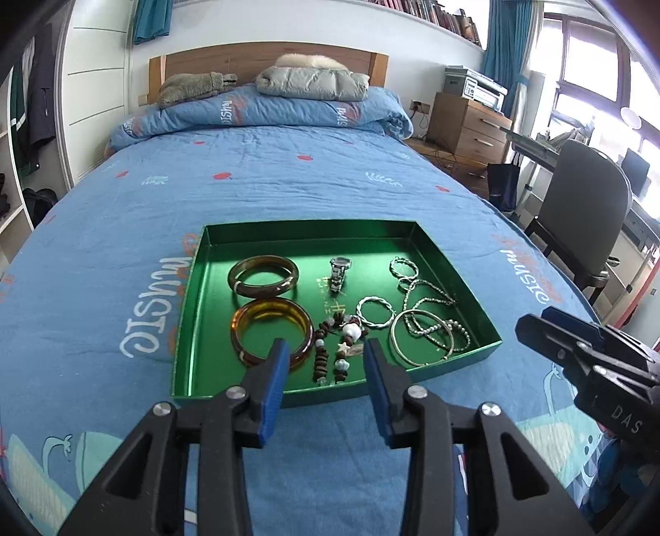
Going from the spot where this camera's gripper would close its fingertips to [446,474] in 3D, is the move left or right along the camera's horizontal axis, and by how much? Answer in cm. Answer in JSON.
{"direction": "right", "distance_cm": 2.9}

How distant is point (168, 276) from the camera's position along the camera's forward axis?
26.2 cm

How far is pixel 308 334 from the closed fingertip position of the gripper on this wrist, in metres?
0.09

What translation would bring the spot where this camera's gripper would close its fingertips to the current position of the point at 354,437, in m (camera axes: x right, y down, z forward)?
(0.022, 0.089, 0.037)

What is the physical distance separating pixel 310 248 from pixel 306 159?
428 millimetres

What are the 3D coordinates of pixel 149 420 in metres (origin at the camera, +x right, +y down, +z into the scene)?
(-0.055, 0.045, 0.055)

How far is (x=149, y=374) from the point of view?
17.5 cm

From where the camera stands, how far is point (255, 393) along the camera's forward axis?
0.08m

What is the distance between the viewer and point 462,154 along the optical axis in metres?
1.40

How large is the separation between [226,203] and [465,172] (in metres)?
1.69

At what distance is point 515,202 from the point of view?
4.544 feet

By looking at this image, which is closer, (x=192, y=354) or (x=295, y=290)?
(x=192, y=354)

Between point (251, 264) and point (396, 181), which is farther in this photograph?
point (396, 181)

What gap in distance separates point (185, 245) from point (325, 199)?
0.858 feet

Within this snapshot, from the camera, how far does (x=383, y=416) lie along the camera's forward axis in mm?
72

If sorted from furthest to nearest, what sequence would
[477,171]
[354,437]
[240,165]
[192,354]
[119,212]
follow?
[477,171] → [240,165] → [119,212] → [192,354] → [354,437]

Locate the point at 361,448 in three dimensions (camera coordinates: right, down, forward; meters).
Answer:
(0.027, 0.130, 0.161)

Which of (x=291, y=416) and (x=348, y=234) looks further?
(x=348, y=234)

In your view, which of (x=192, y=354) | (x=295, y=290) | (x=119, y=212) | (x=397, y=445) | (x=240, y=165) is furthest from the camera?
(x=240, y=165)

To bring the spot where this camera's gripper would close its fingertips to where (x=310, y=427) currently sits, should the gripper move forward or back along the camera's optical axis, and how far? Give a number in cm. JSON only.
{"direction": "forward", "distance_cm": 4.0}

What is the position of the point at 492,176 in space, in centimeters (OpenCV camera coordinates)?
(115.1, -70.6, 138.3)

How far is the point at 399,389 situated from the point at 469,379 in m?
0.19

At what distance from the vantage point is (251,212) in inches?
15.15

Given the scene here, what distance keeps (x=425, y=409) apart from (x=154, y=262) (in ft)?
1.10

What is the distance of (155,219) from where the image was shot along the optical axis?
0.35 meters

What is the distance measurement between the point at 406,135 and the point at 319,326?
4.353ft

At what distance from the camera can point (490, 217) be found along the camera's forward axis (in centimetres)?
52.6
